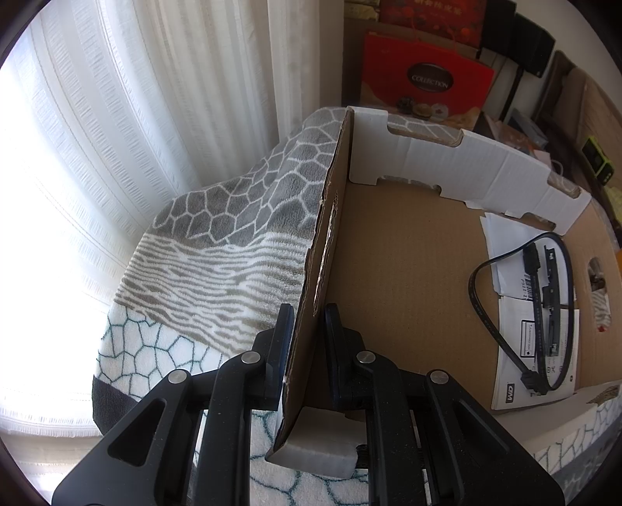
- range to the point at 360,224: 6.3 in
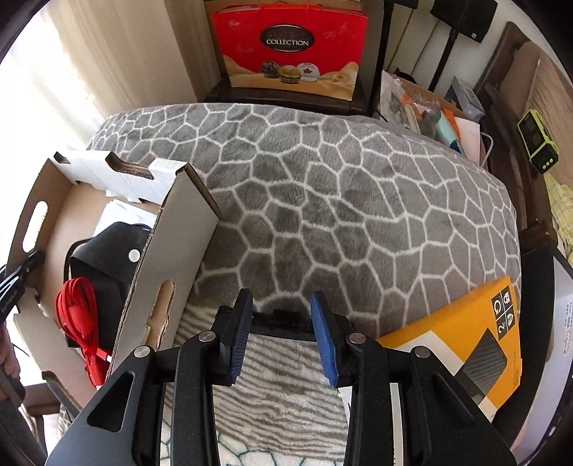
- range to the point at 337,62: 14.3 in
